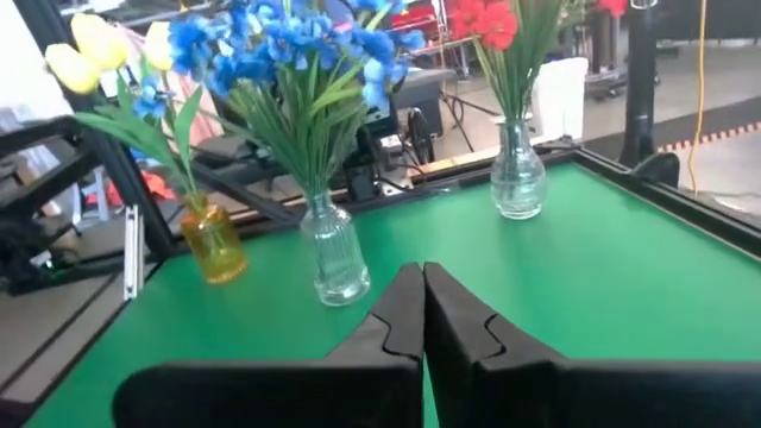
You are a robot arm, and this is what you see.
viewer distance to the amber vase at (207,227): 51.4 centimetres.
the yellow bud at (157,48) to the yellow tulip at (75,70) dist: 8.0 centimetres.
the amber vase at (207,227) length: 12.7 centimetres.
